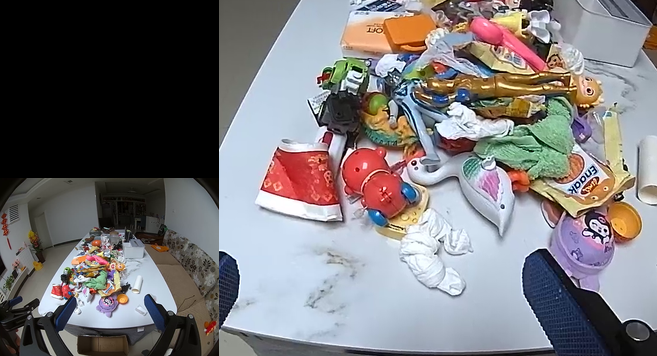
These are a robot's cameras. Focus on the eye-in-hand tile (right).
Query: How far away from the viewer does the doll located at (498, 85) sit? (Unit: metres) Leave out the unit.
Result: 0.384
Query: When you look at this picture and think about how far things are from the camera, which would you say is nearer, pixel (357, 233) or the bench located at (275, 287)?
Result: bench located at (275, 287)
Query: Depth estimate for the tissue located at (433, 258), please. (Unit: metres) Leave out the unit.
Result: 0.338
